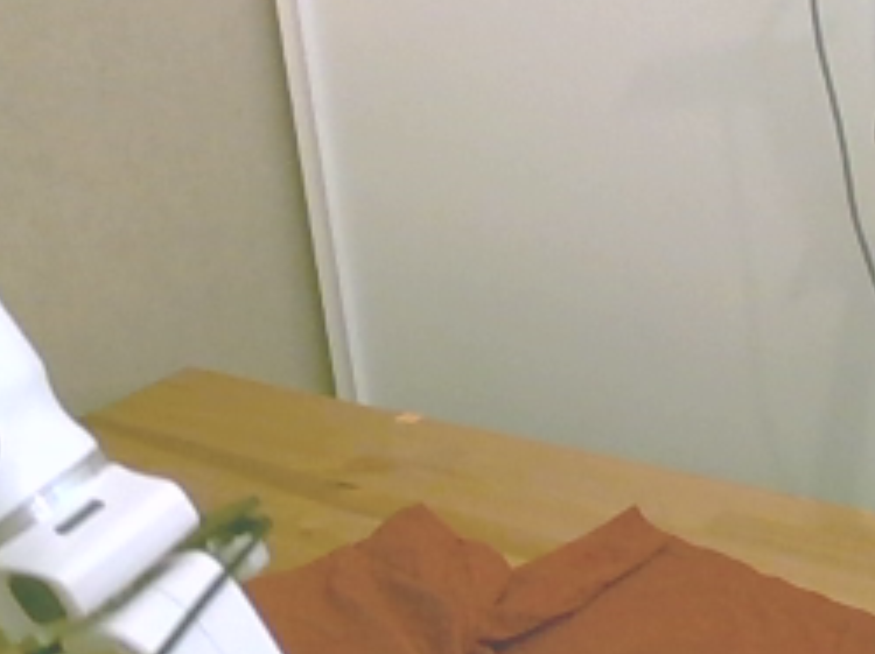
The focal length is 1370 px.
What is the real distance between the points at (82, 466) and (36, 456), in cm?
2.0
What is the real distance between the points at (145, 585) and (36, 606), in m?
0.04
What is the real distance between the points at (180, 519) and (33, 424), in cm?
7.8
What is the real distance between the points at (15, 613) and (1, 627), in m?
0.01
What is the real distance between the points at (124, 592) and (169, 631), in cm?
2.3
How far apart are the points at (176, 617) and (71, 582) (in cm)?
4.1
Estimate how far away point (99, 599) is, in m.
0.51
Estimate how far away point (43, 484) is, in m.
0.55
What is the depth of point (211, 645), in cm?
50.9
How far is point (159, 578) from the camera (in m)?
0.52
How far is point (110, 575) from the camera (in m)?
0.51
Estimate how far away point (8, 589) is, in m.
0.53
